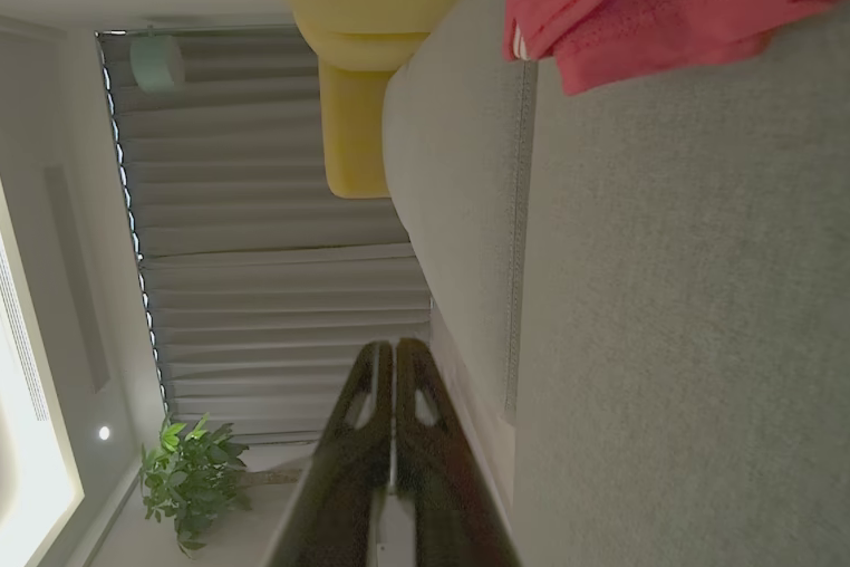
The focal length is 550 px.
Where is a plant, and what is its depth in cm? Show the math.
Pixel: (192, 468)
Opposite edges: (146, 515), (234, 442)
Apparent size = sqrt((234 - 146)**2 + (515 - 442)**2) = 114 px
Real size ~ 69.3 cm
Distance = focal length * real size / apparent size = 550 * 69.3 / 114 = 334.3 cm
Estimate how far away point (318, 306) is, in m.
3.87
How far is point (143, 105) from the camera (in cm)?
337.1
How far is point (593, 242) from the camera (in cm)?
25.9
